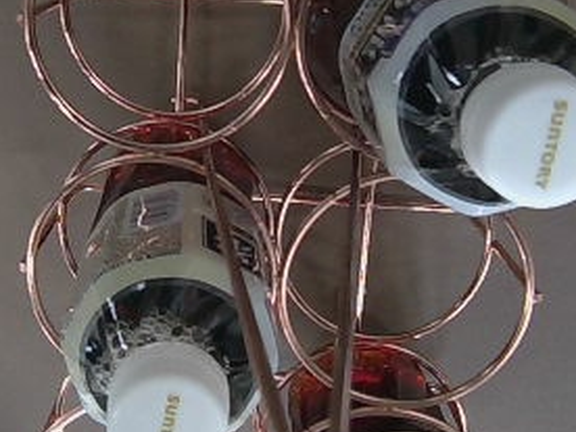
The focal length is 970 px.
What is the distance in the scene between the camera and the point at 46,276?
466 millimetres

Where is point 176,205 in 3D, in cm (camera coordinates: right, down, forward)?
(-3.9, -0.4, 33.4)

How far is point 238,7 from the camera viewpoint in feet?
1.383

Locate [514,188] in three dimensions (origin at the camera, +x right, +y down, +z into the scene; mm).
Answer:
(52, -6, 230)

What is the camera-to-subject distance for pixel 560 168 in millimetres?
227

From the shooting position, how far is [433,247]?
0.453 metres

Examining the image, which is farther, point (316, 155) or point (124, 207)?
point (316, 155)

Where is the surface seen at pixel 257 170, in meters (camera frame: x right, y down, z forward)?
(-0.014, -0.021, 0.444)

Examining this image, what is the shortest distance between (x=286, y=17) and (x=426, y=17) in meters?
0.145

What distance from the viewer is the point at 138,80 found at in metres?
0.434

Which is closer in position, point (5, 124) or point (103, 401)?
point (103, 401)

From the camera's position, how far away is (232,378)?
0.267 m

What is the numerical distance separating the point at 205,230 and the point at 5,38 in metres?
0.177

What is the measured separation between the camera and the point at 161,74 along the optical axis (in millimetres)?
433

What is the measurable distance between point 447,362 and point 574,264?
0.245 feet

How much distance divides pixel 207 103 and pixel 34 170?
0.293ft

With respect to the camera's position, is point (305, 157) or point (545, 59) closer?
point (545, 59)

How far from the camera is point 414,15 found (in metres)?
0.280

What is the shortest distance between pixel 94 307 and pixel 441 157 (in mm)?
106

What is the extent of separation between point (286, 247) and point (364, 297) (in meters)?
0.043

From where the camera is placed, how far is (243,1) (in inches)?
16.51

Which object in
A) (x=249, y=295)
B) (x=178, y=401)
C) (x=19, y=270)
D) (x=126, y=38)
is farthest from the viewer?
(x=19, y=270)

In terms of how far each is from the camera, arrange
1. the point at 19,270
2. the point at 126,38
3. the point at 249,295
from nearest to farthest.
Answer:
the point at 249,295
the point at 126,38
the point at 19,270
